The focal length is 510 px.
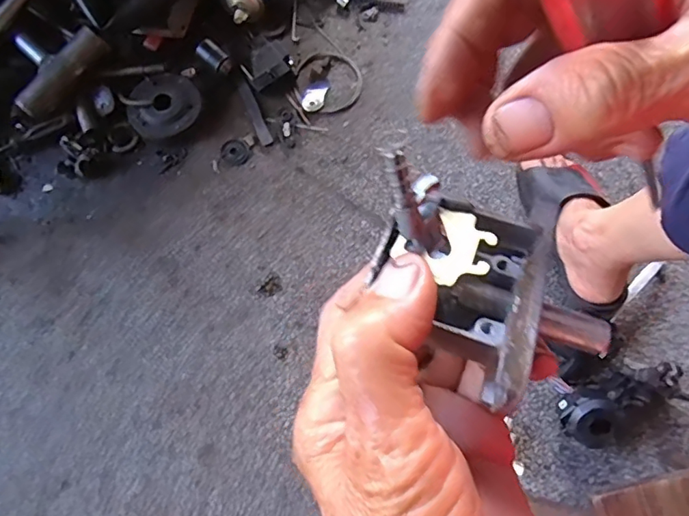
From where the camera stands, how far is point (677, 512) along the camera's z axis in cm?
41.9

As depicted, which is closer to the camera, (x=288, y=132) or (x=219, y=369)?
(x=219, y=369)

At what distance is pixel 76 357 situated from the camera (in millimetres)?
654

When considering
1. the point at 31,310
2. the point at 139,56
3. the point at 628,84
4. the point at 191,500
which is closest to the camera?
the point at 628,84

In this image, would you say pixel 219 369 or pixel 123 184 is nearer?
pixel 219 369

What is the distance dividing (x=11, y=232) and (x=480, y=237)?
0.75 metres

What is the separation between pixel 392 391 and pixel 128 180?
697 millimetres

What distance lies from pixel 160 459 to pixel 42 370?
0.20 metres

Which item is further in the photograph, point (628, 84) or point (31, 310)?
point (31, 310)

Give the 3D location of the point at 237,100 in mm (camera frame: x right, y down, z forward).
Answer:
(-157, -231, 748)

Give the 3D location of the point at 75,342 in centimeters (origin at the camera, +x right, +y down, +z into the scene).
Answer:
(-34.8, 11.0, 65.9)

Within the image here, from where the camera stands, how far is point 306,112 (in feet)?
2.45

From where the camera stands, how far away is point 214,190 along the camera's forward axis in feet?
2.35

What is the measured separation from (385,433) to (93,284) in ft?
2.15

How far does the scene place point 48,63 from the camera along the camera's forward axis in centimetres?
71.5

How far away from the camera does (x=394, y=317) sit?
129mm

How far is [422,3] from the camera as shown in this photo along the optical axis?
81.4 cm

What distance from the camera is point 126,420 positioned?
0.63 m

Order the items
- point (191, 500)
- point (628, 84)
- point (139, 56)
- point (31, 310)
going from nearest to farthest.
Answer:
point (628, 84) → point (191, 500) → point (31, 310) → point (139, 56)

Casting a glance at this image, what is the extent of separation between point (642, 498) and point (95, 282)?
0.66 meters

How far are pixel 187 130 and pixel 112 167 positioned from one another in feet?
0.39

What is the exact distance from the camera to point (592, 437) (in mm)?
565

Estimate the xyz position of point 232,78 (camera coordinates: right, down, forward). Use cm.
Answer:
(-16.8, -26.9, 76.1)
